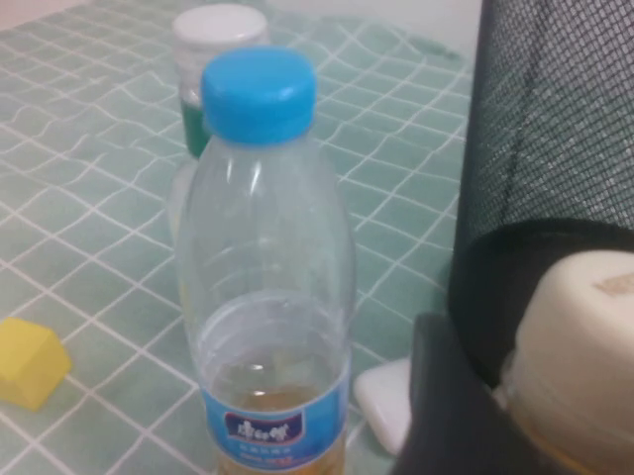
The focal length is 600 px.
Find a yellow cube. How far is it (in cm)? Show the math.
Location: (34, 356)
Edges: (35, 325), (35, 410)
Size in the image = 410 - 325 = 85 px
Real size ≈ 5.2 cm
Depth = focal length · real size / size in the image = 600 · 5.2 / 85 = 36.7 cm
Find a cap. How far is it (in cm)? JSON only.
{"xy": [267, 111], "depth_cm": 16.1}
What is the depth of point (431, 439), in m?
0.079
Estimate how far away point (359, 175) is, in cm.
59.6
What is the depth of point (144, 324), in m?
0.435
